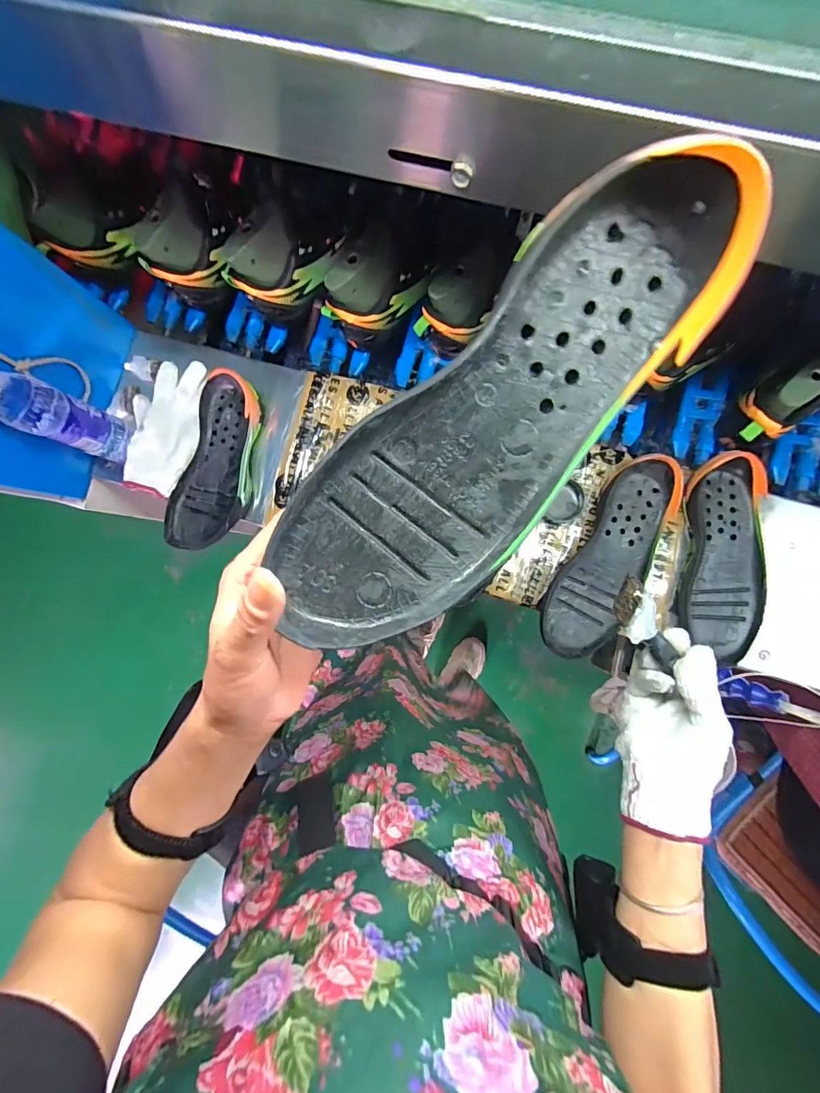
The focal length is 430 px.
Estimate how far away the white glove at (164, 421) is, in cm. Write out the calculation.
Edge pixels: (173, 363), (155, 493)
Actual size ≈ 18.9 cm
Size in pixels = √((173 − 155)² + (493 − 363)²) = 131 px
Depth = focal length × actual size / size in pixels = 430 × 18.9 / 131 = 62.0 cm
